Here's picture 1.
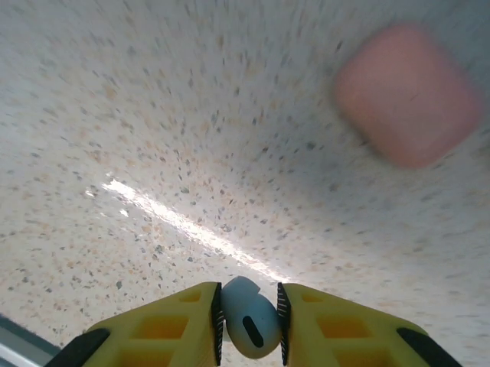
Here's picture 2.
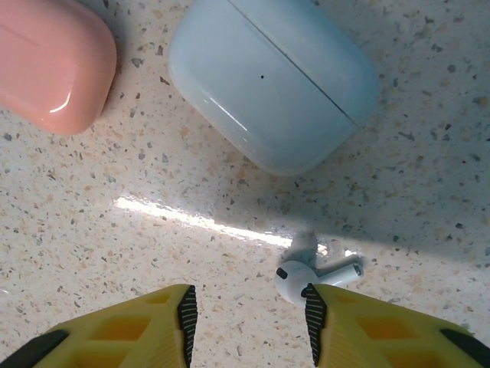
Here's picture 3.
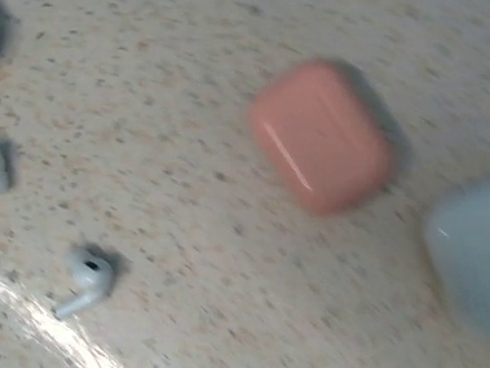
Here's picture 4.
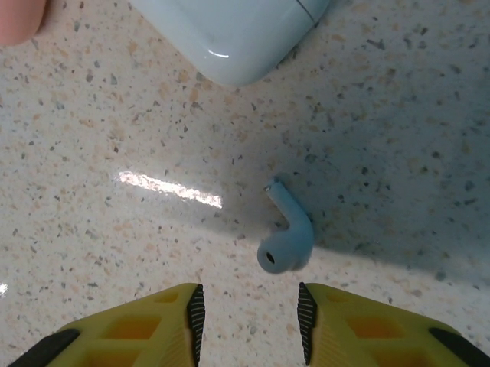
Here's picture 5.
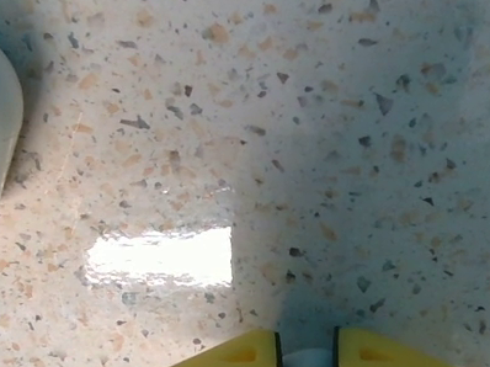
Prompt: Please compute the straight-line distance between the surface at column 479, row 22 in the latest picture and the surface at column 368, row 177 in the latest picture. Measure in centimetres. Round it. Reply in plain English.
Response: The distance is about 3 cm.

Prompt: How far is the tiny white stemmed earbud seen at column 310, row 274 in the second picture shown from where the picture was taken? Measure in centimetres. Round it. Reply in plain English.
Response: Roughly 12 cm from the viewpoint.

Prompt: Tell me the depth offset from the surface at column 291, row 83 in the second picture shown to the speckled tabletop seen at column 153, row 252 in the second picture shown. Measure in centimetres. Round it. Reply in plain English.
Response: 5 cm behind.

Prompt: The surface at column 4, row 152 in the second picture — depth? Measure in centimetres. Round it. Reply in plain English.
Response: 13 cm or so.

